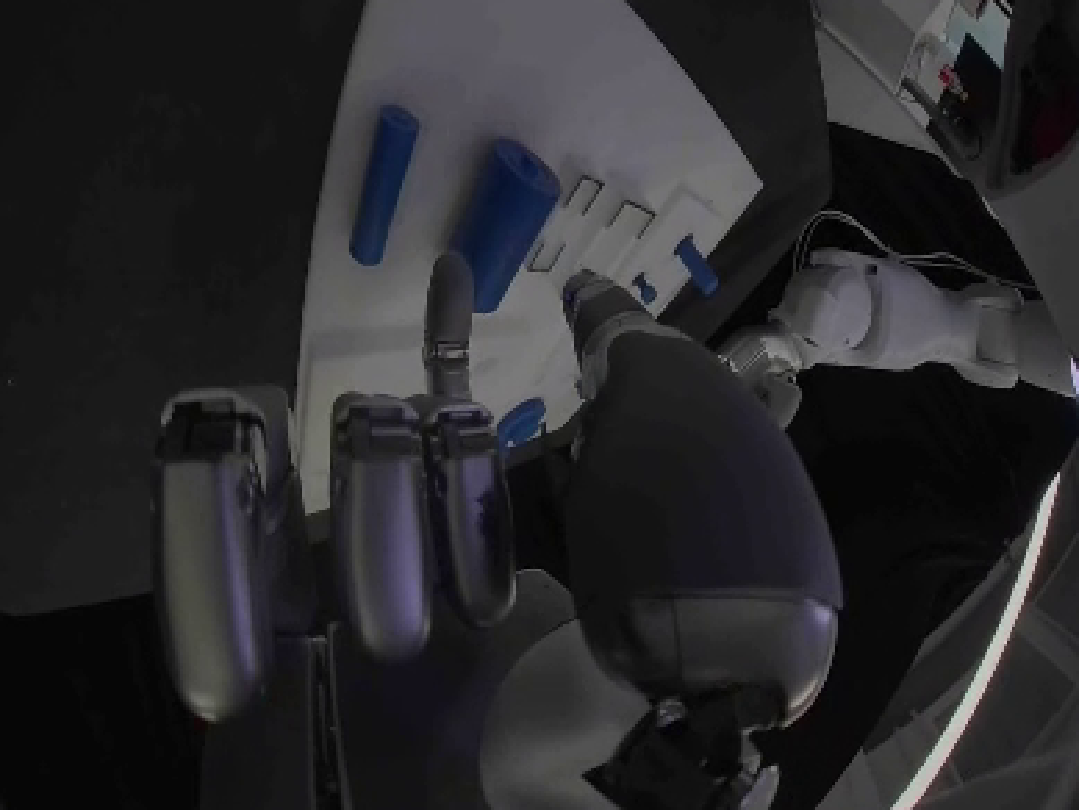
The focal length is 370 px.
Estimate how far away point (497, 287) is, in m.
0.167
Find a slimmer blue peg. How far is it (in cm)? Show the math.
Pixel: (384, 184)
Edge pixels: (363, 265), (402, 109)
Size in pixels = sqrt((402 - 363)^2 + (265 - 109)^2) = 161 px
True size: about 5.0 cm
Depth = focal length * true size / size in pixels = 370 * 5.0 / 161 = 11.5 cm
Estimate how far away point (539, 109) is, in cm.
14.6
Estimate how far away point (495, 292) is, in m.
0.169
